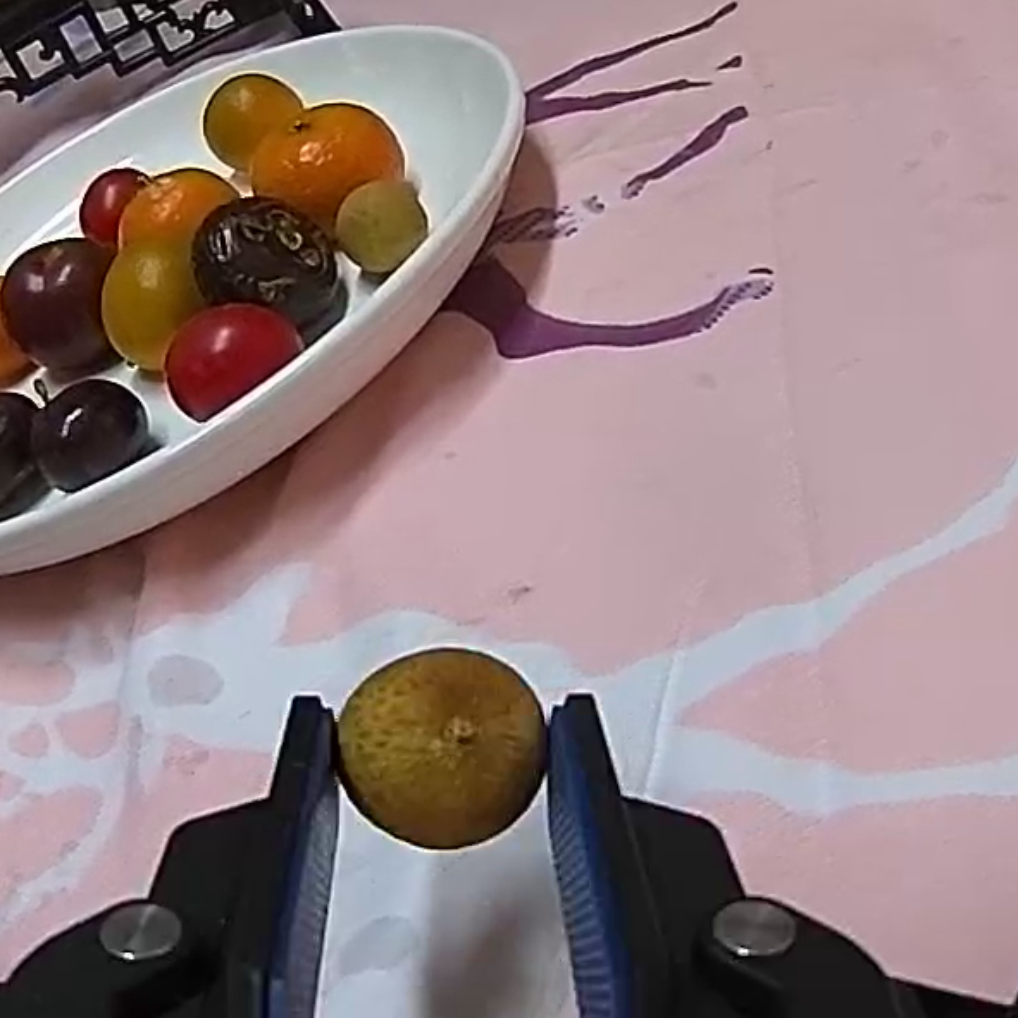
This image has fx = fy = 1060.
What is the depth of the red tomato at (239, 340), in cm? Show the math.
True size ≈ 3.2 cm
Edge pixels: (169, 390), (279, 312)
Apparent size = √((279 - 169)² + (390 - 312)²) = 135 px
Distance from the camera = focal length × true size / apparent size = 1060 × 3.2 / 135 = 25.1 cm
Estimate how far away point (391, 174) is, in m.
0.298
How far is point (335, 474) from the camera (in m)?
0.245
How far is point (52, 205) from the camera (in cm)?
39.8
